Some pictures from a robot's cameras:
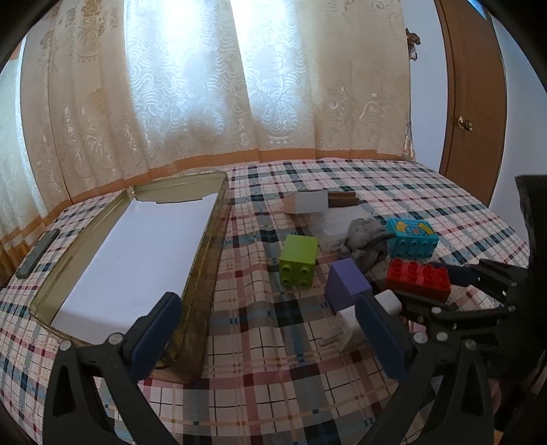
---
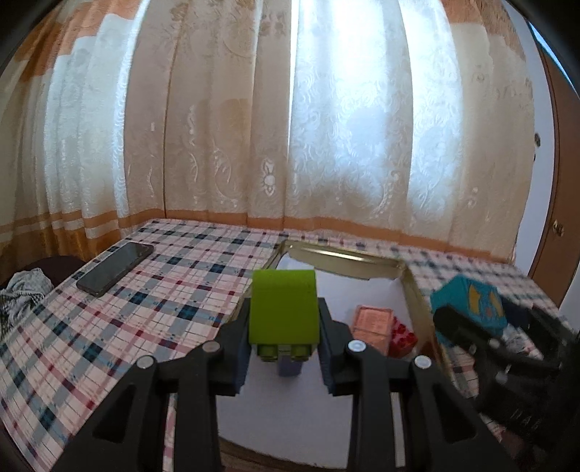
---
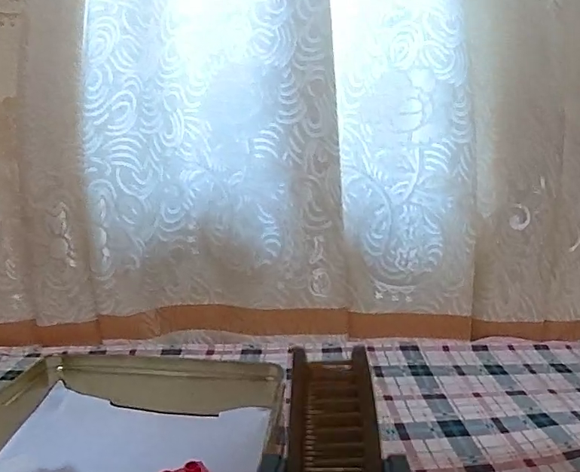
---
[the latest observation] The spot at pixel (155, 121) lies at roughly 47.2 centimetres from the camera.
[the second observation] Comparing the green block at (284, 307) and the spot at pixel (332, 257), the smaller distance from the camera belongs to the green block at (284, 307).
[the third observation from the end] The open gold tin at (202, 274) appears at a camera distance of 16.1 centimetres.
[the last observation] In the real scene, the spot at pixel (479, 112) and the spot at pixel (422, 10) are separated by 12.7 centimetres, point to point.
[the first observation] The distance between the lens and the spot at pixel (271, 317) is 16.4 centimetres.
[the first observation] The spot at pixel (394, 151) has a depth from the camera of 52.1 centimetres.
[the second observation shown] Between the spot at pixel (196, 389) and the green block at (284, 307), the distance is 5.3 centimetres.
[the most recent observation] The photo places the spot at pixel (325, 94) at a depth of 44.3 centimetres.
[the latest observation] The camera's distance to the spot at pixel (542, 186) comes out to 47.1 centimetres.
